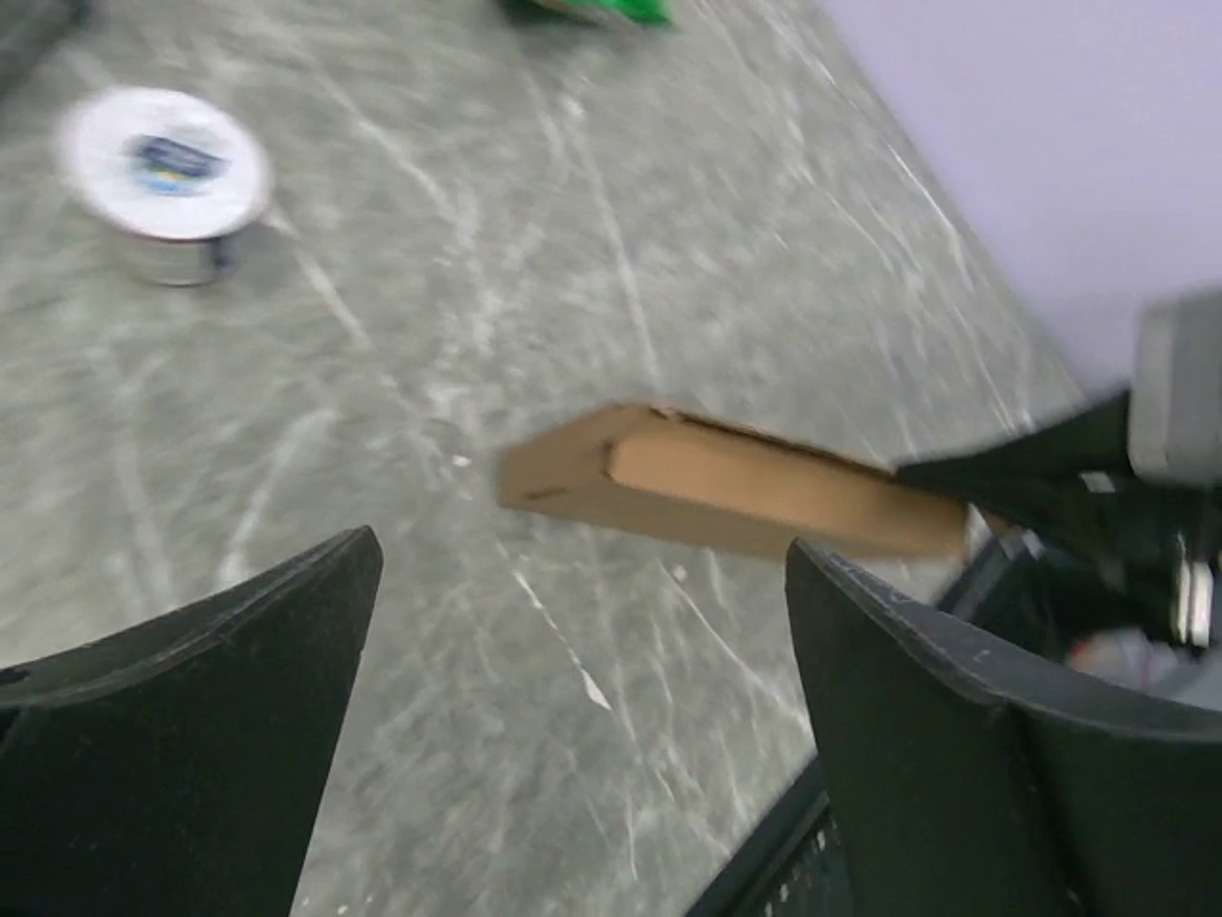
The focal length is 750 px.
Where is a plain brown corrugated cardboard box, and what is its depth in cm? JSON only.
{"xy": [646, 469], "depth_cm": 29.7}
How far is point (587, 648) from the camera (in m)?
0.40
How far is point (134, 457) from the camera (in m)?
0.33
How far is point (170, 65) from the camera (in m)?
0.39
